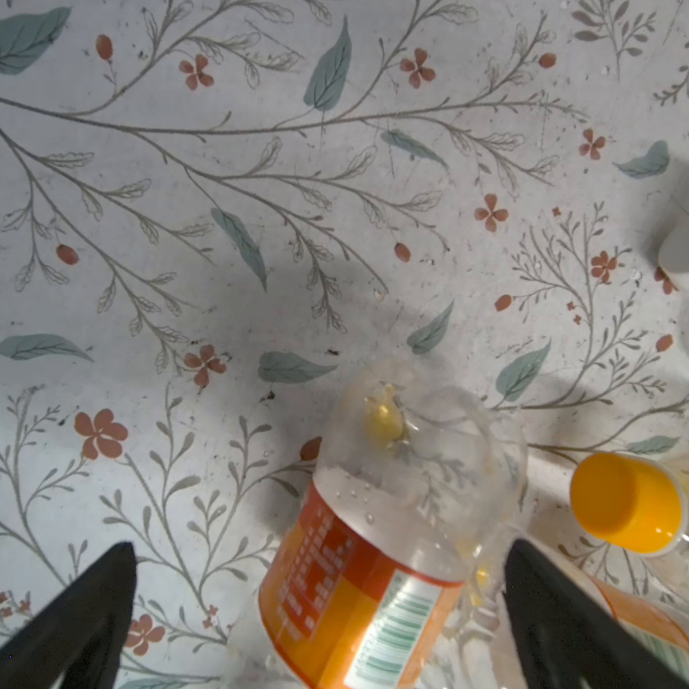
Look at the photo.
- aim check on the orange-label bottle at pixel (359, 572), tolerance 40 mm
= yes
- If we only count the gripper's forward direction, how far is the orange-label bottle at pixel (359, 572) from the fingertips, in mm? A rough figure will do.
= 10
